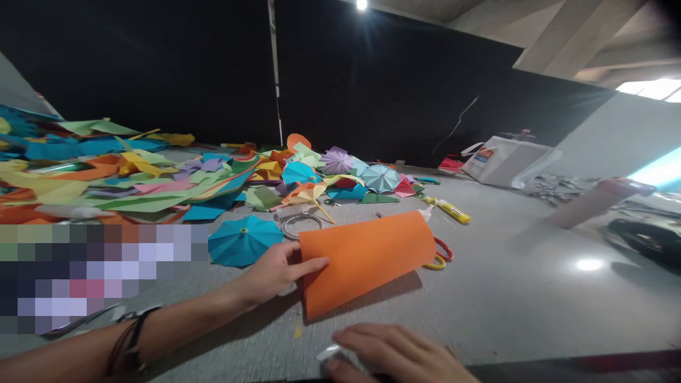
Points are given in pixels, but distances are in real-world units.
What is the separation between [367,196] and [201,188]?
449 millimetres

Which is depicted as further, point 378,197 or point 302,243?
point 378,197

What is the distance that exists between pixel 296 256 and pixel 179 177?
49.9cm

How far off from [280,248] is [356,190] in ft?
0.998

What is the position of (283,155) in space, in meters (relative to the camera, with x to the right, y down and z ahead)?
(-0.214, -0.149, 0.566)

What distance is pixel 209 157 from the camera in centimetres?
59.0

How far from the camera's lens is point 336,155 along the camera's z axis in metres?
0.582

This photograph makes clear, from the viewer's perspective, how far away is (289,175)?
424 mm

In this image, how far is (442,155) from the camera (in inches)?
35.71

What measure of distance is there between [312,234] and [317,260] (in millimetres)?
51

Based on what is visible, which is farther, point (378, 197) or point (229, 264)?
point (378, 197)

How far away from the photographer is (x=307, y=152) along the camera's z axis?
585 millimetres

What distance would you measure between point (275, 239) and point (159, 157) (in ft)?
1.876

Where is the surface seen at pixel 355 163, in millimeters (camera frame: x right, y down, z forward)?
(29, -139, 691)

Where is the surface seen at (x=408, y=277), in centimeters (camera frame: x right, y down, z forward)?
(10.5, 20.8, 30.6)

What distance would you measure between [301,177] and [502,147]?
2.891 feet

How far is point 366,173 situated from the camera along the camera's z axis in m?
0.587

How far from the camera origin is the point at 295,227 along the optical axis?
0.379 metres

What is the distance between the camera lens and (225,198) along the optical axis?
0.403 metres

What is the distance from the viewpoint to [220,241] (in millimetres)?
303

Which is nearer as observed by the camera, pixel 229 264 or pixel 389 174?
pixel 229 264
